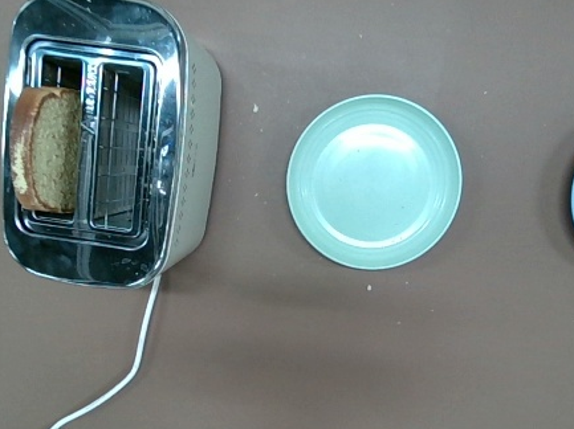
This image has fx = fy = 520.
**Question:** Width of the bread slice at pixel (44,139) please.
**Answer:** 5.6 cm.

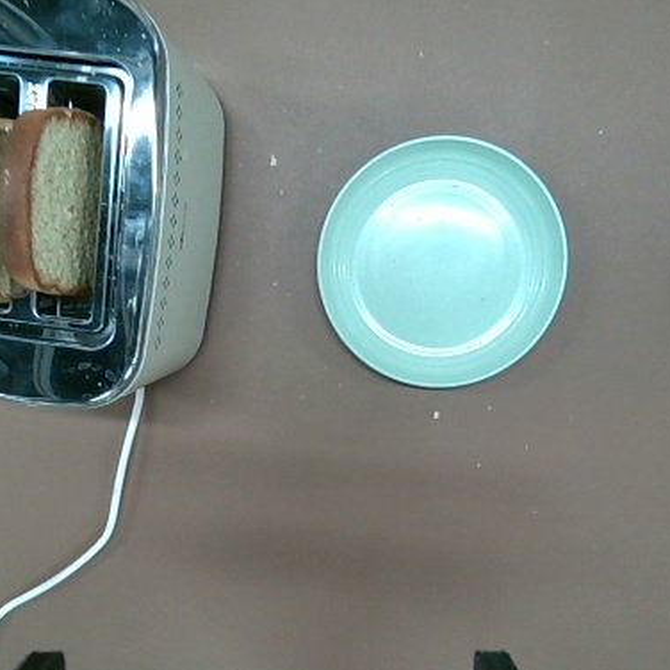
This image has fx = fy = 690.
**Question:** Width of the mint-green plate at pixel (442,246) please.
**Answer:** 19.8 cm.

